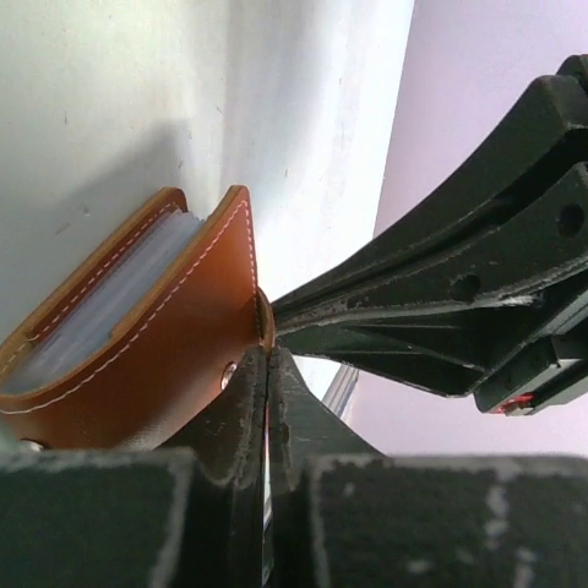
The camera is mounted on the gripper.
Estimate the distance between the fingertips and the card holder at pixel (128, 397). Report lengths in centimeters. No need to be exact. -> Roughly 5 centimetres.
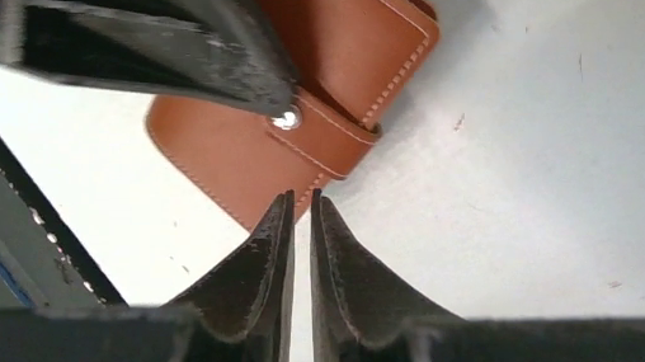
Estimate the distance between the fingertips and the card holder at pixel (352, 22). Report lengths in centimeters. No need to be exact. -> Roughly 6 centimetres.
